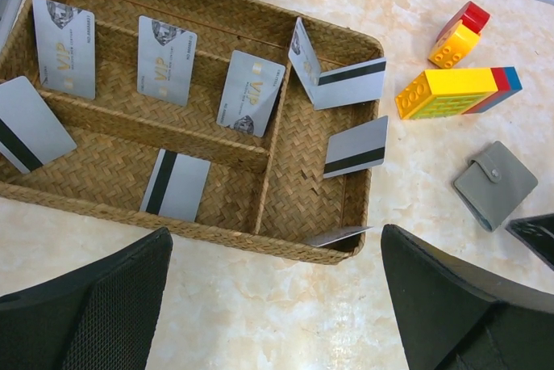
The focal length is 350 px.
In 3D, how far are the fingertips from the wicker tray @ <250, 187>? Use a full sentence.
=> From the fingertips, the distance to the wicker tray comes to 22.8 cm.
Please say distance from gripper finger tip until the grey card holder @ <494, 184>. Use a full sentence.
=> The separation between the fingertips and the grey card holder measures 39.7 cm.
Test item: indicate whether the VIP card @ <166, 46> is located left or right of the gripper. Use a full sentence.
=> Compared with the jaws, the VIP card @ <166, 46> is off to the left.
Moving forward 20 cm along where it's aimed, does the hand stay short of the VIP card @ <166, 46>?
=> Yes
